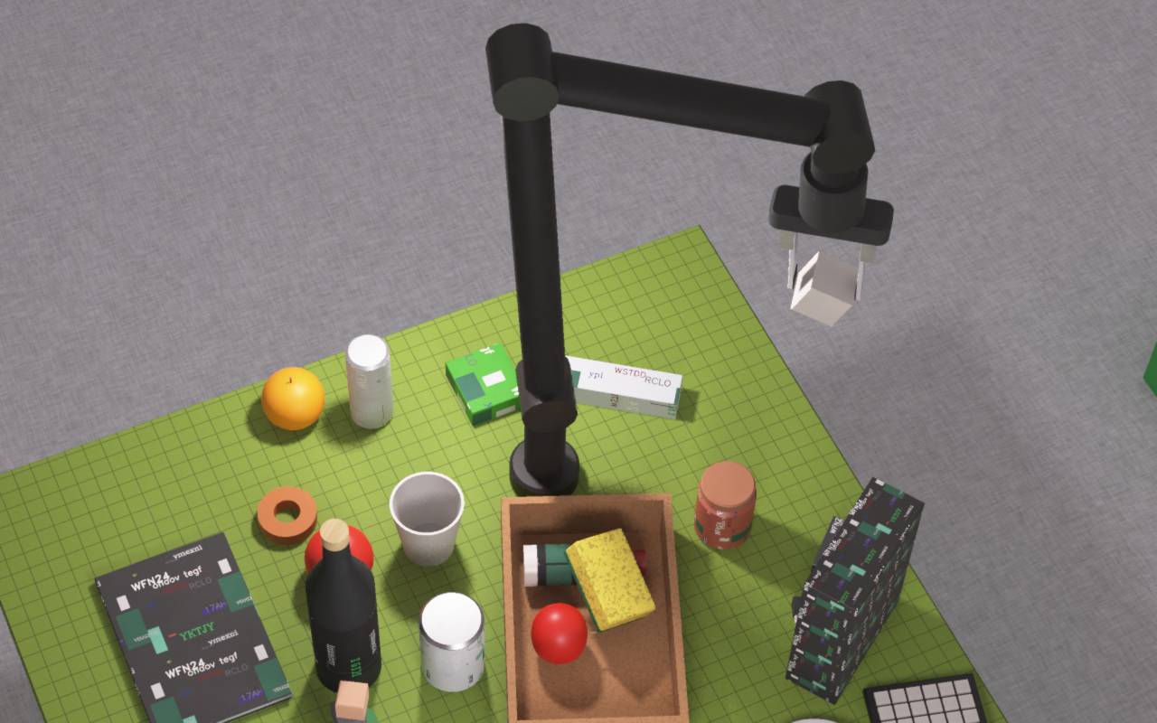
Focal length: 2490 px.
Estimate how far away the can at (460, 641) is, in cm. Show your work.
Actual span ≈ 7.2 cm
Opposite edges: (420, 643), (484, 641)
Span in pixels = √((484 - 420)² + (643 - 641)²) = 64 px
Distance from the camera = focal length · actual span / span in pixels = 2490 · 7.2 / 64 = 280.1 cm
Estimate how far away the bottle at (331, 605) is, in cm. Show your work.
Actual span ≈ 7.3 cm
Opposite edges: (308, 609), (375, 600)
Span in pixels = √((375 - 308)² + (609 - 600)²) = 68 px
Distance from the camera = focal length · actual span / span in pixels = 2490 · 7.3 / 68 = 267.3 cm
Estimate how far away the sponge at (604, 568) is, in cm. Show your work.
Actual span ≈ 10.6 cm
Opposite edges: (591, 537), (627, 622)
Span in pixels = √((627 - 591)² + (622 - 537)²) = 92 px
Distance from the camera = focal length · actual span / span in pixels = 2490 · 10.6 / 92 = 286.9 cm
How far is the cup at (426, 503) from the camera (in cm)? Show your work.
Actual span ≈ 10.6 cm
Opposite edges: (412, 560), (434, 472)
Span in pixels = √((434 - 412)² + (560 - 472)²) = 91 px
Distance from the camera = focal length · actual span / span in pixels = 2490 · 10.6 / 91 = 290.0 cm
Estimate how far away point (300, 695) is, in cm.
285.0
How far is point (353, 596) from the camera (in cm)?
269.1
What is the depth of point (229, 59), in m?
4.303
